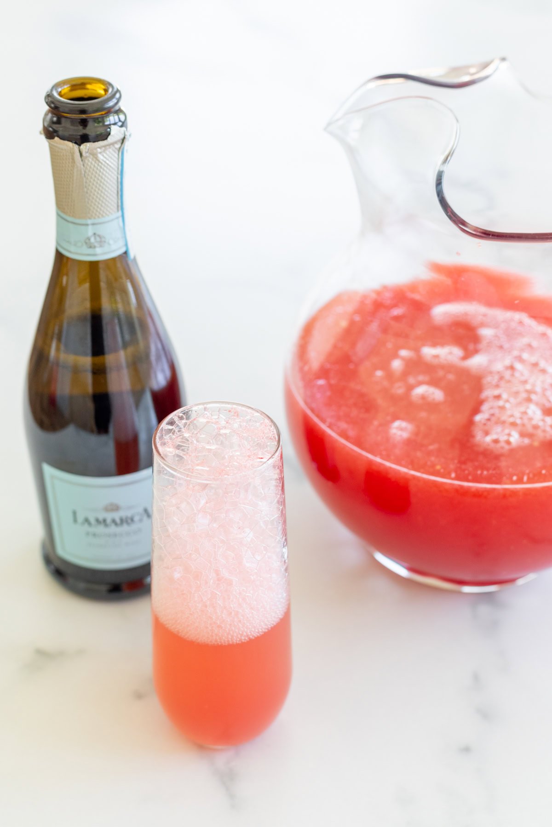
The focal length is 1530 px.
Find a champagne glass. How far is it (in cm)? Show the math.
Position in the image: (218, 573)
Endpoints: (216, 402), (223, 744)
Apparent span = √((223 - 216)² + (744 - 402)²) = 342 px
Real span ≈ 13.8 cm
Depth = focal length · real span / apparent span = 1530 · 13.8 / 342 = 61.7 cm
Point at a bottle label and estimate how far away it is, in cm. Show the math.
Position in the image: (100, 518)
Endpoints: (45, 489), (151, 544)
Apparent span = √((151 - 45)² + (544 - 489)²) = 119 px
Real span ≈ 5.4 cm
Depth = focal length · real span / apparent span = 1530 · 5.4 / 119 = 69.4 cm
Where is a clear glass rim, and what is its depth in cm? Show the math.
Position in the image: (229, 475)
Endpoints: (153, 447), (280, 439)
Apparent span = √((280 - 153)² + (447 - 439)²) = 127 px
Real span ≈ 4.9 cm
Depth = focal length · real span / apparent span = 1530 · 4.9 / 127 = 59.0 cm
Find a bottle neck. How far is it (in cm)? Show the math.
Position in the image: (89, 196)
Endpoints: (89, 143), (91, 260)
Apparent span = √((91 - 89)² + (260 - 143)²) = 117 px
Real span ≈ 4.9 cm
Depth = focal length · real span / apparent span = 1530 · 4.9 / 117 = 64.1 cm
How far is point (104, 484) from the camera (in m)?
0.680
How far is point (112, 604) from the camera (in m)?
0.723
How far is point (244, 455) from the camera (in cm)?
60.6
